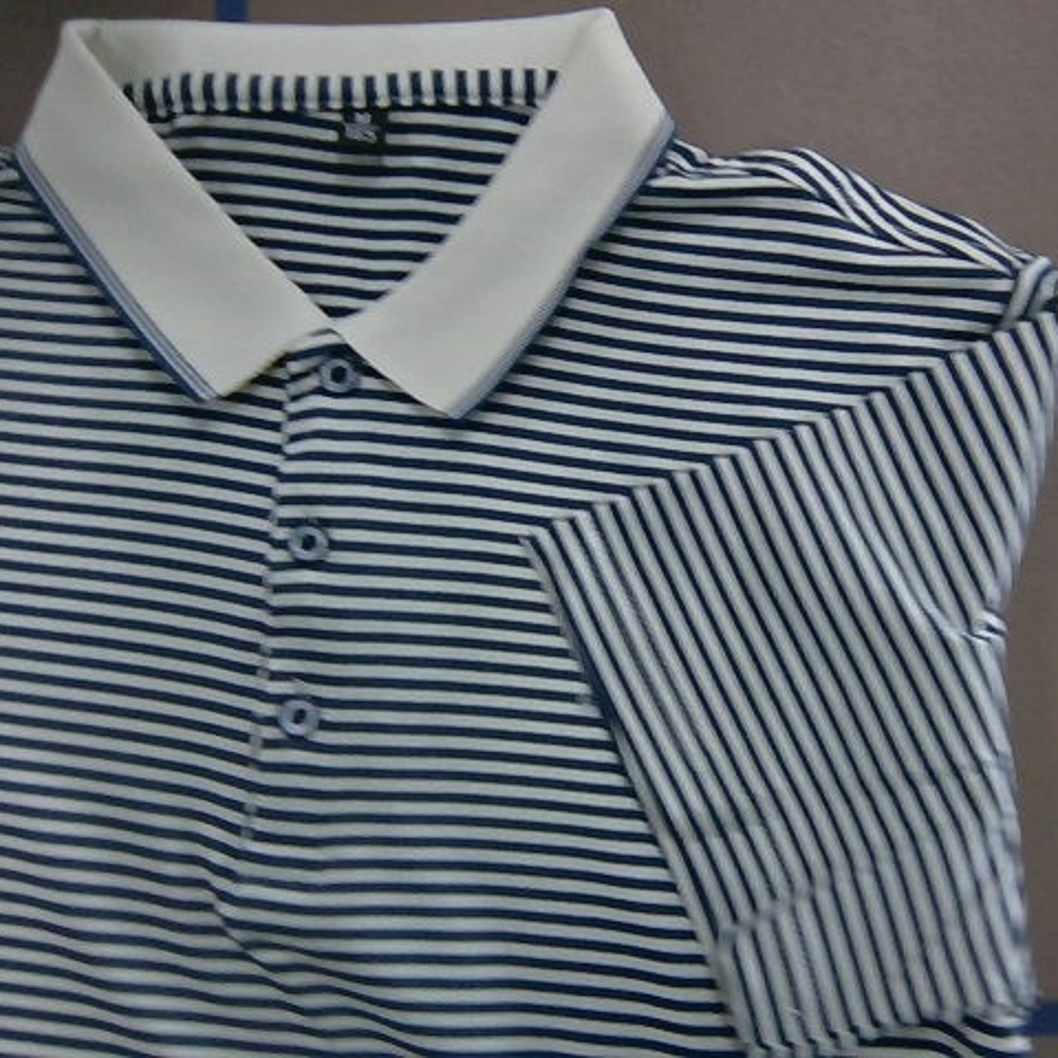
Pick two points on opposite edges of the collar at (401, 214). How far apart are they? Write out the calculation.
Real size ≈ 16.4 cm
Edges: (59, 222), (617, 210)
Apparent size = √((617 − 59)² + (222 − 210)²) = 558 px
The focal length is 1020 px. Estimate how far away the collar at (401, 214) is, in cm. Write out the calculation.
Distance = focal length × real size / apparent size = 1020 × 16.4 / 558 = 30.0 cm
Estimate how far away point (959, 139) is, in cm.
31.1
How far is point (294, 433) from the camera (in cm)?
29.7
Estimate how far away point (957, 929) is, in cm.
27.3
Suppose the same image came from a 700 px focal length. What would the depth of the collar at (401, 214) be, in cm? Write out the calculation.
Distance = focal length × real size / apparent size = 700 × 16.4 / 558 = 20.6 cm
